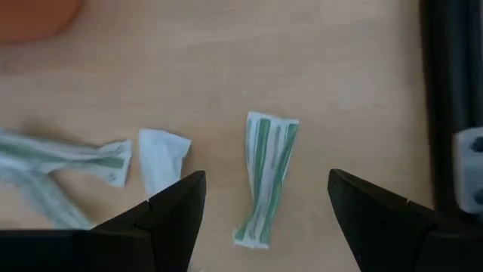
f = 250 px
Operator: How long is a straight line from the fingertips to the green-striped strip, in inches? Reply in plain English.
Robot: I estimate 2.2 inches.
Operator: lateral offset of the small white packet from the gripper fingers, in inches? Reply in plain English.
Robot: Estimate: 2.6 inches to the left.
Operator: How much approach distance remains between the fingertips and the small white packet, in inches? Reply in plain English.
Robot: About 2.0 inches.
